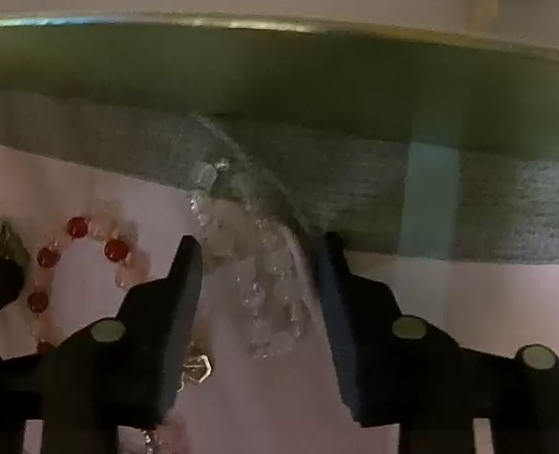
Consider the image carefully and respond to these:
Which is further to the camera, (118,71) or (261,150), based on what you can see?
(261,150)

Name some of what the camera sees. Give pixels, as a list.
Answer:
- clear bracelet (266, 292)
- red-and-pink bracelet (93, 242)

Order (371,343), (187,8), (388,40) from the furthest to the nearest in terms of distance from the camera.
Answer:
(187,8), (371,343), (388,40)

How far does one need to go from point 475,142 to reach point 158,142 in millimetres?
96

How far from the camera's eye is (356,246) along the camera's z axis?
0.123 m

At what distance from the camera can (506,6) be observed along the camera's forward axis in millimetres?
110

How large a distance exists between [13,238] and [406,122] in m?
0.147

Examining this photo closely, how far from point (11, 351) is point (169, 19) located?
0.158 meters

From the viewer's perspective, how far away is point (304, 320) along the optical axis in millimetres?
126

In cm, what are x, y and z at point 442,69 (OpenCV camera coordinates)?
(2.4, -2.2, 5.8)

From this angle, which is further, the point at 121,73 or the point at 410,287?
the point at 410,287

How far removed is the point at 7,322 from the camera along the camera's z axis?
0.499ft

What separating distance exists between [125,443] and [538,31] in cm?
19.5

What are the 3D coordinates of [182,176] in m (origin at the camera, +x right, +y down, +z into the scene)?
(-0.030, -0.015, 0.135)

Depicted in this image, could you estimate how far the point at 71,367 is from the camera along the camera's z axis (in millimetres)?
69

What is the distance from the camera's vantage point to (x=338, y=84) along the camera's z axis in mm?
75

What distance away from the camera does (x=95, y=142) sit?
0.142m

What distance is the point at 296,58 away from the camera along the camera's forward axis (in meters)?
0.065
